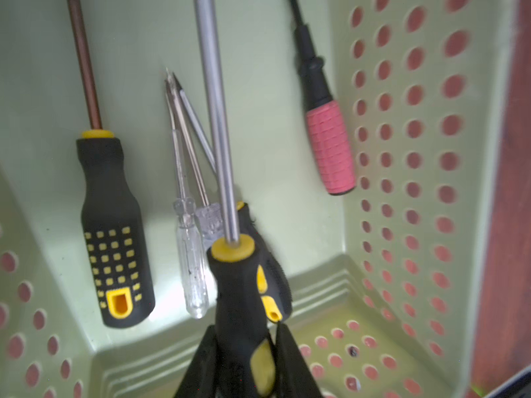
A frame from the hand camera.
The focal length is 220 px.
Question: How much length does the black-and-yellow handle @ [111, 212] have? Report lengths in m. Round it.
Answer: 0.10

